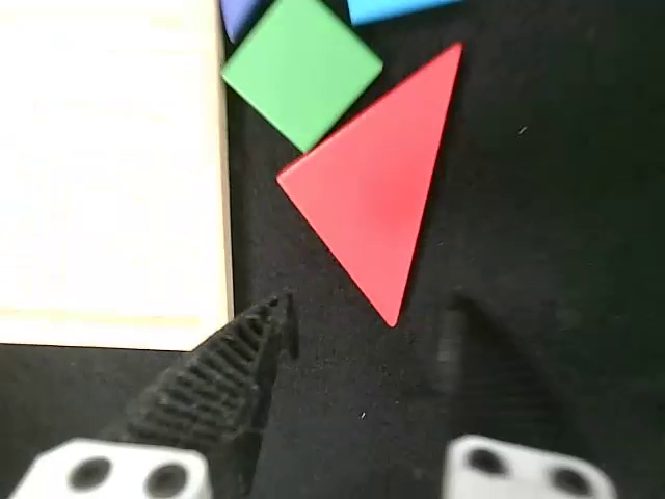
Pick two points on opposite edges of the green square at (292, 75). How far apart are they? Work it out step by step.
True size ~ 3.8 cm
Edges: (258, 113), (343, 21)
Apparent size = sqrt((343 - 258)**2 + (113 - 21)**2) = 125 px
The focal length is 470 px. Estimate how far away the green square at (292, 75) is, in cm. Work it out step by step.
Distance = focal length * true size / apparent size = 470 * 3.8 / 125 = 14.3 cm
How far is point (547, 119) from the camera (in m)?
0.153
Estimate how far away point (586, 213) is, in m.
0.163
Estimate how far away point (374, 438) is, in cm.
19.9
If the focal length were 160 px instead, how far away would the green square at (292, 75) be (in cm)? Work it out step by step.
Distance = focal length * true size / apparent size = 160 * 3.8 / 125 = 4.9 cm
